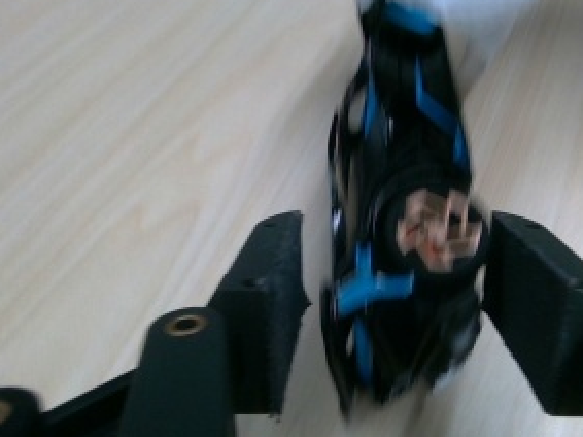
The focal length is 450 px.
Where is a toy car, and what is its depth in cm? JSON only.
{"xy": [400, 304], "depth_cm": 8.9}
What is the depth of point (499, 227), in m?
0.093
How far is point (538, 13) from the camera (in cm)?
23.3
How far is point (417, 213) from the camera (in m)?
0.088
